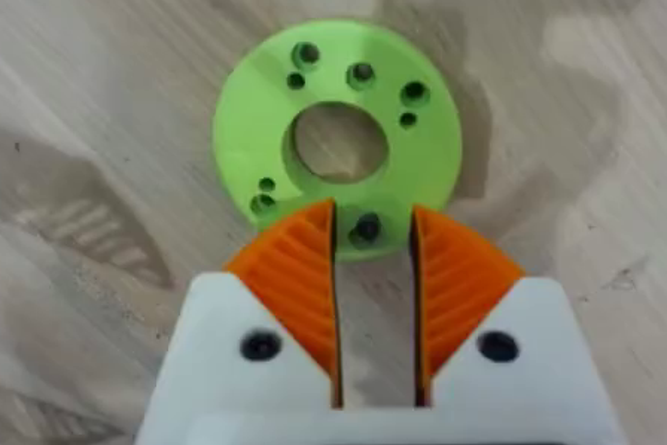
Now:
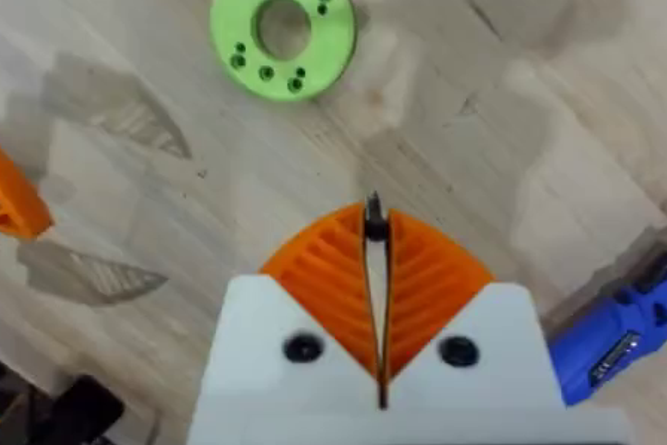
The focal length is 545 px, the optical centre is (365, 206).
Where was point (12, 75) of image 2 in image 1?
out of view
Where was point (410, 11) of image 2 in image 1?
[571, 127]
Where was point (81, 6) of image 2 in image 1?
[0, 40]
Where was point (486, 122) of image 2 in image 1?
[646, 303]
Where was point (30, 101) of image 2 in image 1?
out of view
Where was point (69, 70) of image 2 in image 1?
out of view
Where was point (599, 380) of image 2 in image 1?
out of view
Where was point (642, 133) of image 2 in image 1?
out of view
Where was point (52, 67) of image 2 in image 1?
out of view
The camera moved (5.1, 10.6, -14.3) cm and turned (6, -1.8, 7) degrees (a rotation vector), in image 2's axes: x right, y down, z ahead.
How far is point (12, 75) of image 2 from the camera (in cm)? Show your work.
In image 1: out of view, so can't triangulate
Depth ≈ 36.9 cm
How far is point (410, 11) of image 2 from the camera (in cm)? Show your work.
In image 1: (571, 127)
Lens distortion: small
Corrected for the turn = (571, 127) rotated by (-6, 1.8, -7) degrees = (580, 158)
Parallax in x = 580 - 410 = 170 px
Pixels from centre = 580 - 365 = 215 px
Depth = (focal length * move right - pixels from centre * move ahead) / parallax = (545 * 5.1 - 215 * (-14.3)) / 170 = (2779.5 - (-3074.5)) / 170 = 5854 / 170 = 34.4 cm
